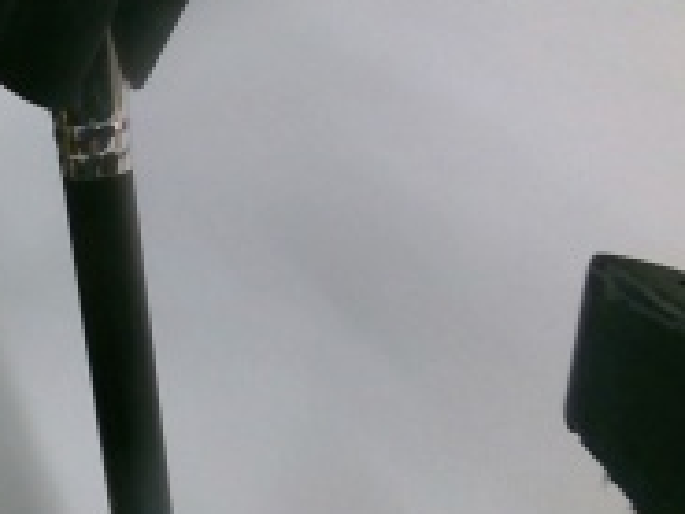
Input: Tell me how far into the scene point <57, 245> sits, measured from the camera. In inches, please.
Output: 12.9
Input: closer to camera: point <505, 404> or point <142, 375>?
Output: point <142, 375>
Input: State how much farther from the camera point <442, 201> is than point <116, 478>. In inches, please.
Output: 8.3
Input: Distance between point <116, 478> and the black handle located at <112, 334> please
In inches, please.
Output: 1.2
